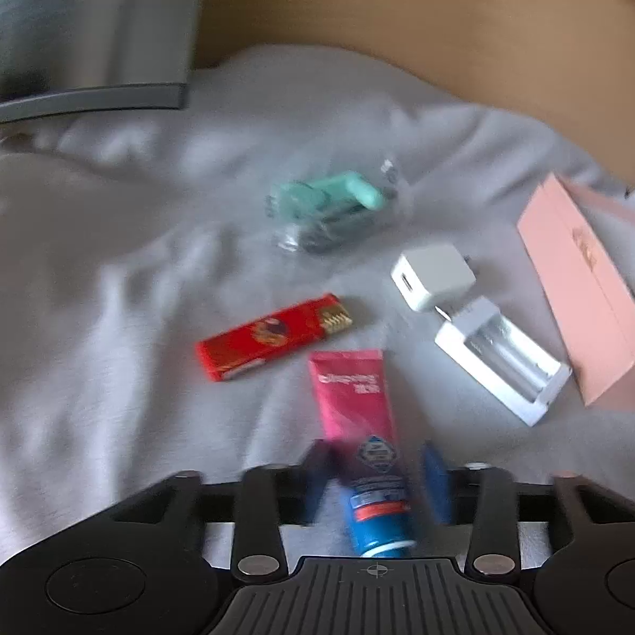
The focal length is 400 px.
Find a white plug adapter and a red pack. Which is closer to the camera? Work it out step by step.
White plug adapter: at (432, 275), depth ≈ 23.4 cm
Red pack: at (273, 337), depth ≈ 19.2 cm
Depths: 19.2 < 23.4
Answer: red pack
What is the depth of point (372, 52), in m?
0.288
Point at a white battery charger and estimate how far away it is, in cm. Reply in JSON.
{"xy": [502, 358], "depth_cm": 23.4}
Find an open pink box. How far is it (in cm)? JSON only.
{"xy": [614, 310], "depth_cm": 21.9}
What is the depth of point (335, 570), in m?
0.062
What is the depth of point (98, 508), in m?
0.123
